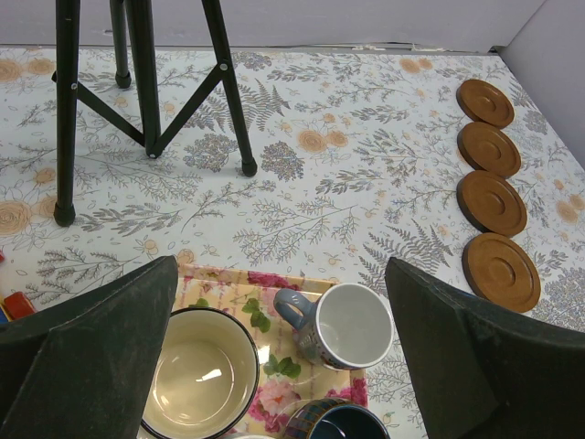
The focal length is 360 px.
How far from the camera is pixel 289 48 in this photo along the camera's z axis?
590 mm

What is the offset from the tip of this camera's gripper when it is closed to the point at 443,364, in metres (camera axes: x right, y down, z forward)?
(0.045, 0.021, -0.052)

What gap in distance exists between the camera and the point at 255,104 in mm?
501

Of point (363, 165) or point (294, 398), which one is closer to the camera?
point (294, 398)

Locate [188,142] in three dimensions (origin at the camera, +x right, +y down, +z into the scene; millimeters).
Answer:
(-120, -100, 443)

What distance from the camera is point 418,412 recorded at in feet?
1.184

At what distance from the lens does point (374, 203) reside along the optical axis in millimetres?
472

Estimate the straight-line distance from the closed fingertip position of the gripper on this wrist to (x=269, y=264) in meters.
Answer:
0.248

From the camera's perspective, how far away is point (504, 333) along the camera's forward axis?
0.236 ft

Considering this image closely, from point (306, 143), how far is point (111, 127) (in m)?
0.245

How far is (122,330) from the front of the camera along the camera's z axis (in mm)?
100

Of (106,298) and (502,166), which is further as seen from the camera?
(502,166)

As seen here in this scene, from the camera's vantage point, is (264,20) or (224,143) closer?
(224,143)

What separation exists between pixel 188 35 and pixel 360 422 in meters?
0.544

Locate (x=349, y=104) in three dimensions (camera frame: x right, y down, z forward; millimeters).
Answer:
(99, -182, 551)

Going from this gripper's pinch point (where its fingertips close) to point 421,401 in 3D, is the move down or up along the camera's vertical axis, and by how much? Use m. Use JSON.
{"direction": "down", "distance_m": 0.039}

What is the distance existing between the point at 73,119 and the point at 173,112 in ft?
0.637

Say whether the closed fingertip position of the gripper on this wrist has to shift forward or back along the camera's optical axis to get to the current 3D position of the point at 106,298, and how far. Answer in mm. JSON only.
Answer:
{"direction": "back", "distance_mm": 53}

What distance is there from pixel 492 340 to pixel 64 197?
1.177ft

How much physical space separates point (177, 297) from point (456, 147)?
477mm

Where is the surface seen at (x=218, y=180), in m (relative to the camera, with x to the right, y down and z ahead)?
(-0.080, -0.050, 0.428)

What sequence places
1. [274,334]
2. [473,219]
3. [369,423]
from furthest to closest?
1. [473,219]
2. [274,334]
3. [369,423]

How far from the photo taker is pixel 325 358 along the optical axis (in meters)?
0.285

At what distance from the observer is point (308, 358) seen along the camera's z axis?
33.6 cm

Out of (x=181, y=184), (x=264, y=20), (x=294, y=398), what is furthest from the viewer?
(x=264, y=20)

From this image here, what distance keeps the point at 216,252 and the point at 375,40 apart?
52.0 cm

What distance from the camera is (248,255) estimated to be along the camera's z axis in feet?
1.290
